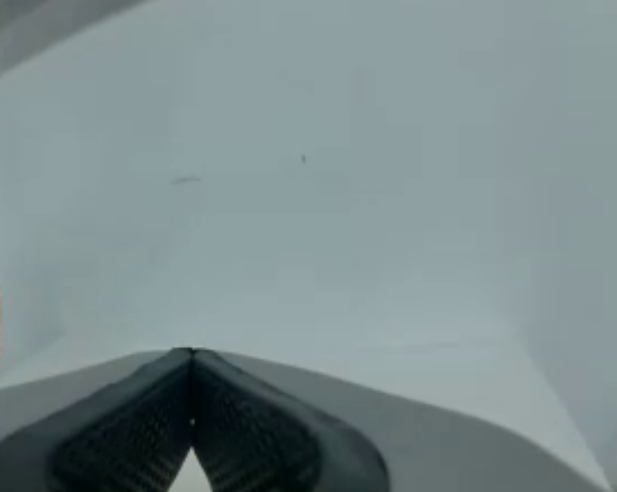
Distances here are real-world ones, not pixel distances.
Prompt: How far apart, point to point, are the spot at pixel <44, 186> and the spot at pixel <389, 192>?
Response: 58.2 cm.

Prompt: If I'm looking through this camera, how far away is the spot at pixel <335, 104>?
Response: 41.3 cm.

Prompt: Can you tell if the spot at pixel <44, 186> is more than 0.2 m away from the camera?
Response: Yes.

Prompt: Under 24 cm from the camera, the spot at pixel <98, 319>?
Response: No.

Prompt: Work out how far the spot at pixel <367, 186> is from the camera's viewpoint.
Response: 44.3 cm.

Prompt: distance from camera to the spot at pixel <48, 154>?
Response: 47.0 cm.

